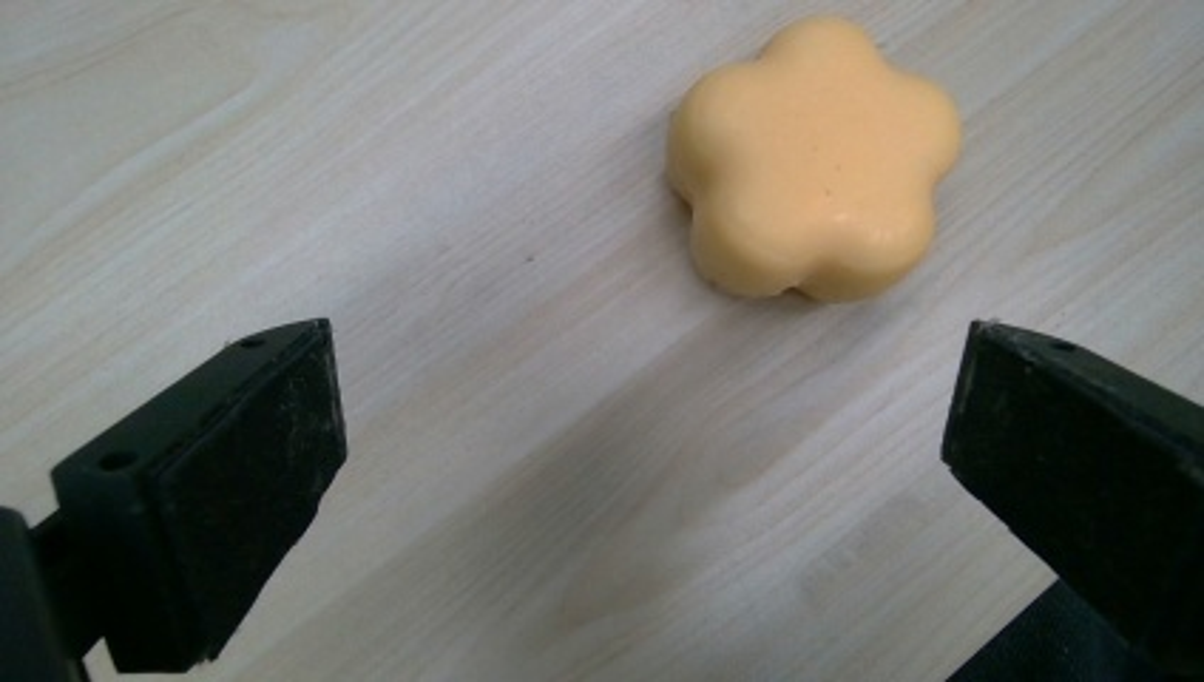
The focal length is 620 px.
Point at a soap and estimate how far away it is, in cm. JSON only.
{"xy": [813, 154], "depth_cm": 13.0}
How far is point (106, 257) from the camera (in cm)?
15.3
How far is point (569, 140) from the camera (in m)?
0.164
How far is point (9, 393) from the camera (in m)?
0.147
